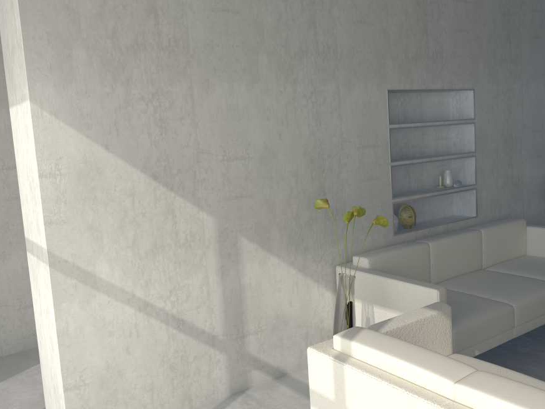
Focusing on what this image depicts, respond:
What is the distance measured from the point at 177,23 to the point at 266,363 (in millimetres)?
1941

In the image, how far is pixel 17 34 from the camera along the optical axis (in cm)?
246

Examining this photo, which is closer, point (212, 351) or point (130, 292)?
point (130, 292)

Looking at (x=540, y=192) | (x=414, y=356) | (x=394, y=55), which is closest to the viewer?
(x=414, y=356)

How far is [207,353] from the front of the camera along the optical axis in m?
3.02

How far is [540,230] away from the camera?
4.19 m

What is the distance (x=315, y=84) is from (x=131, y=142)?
3.91 feet

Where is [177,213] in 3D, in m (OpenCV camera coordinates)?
(-0.49, 0.05, 2.87)

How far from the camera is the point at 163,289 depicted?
2.85 meters

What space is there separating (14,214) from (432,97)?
318 centimetres

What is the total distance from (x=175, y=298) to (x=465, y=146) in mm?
2615

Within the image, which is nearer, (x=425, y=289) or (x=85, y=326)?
(x=85, y=326)

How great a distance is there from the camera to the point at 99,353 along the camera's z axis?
106 inches

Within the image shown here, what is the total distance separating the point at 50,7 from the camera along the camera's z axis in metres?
2.46

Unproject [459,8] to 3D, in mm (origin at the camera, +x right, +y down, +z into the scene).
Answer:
(1370, -1434, 4009)

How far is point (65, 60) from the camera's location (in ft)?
8.24

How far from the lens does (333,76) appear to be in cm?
338

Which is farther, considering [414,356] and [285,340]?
[285,340]

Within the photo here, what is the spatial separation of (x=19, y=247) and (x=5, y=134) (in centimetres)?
80

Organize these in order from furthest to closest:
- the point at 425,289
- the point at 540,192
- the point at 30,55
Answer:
the point at 540,192, the point at 425,289, the point at 30,55

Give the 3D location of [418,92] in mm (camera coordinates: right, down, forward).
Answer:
(1082, -832, 4074)

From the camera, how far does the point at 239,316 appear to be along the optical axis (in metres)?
3.12

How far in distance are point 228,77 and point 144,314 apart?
1.31 meters
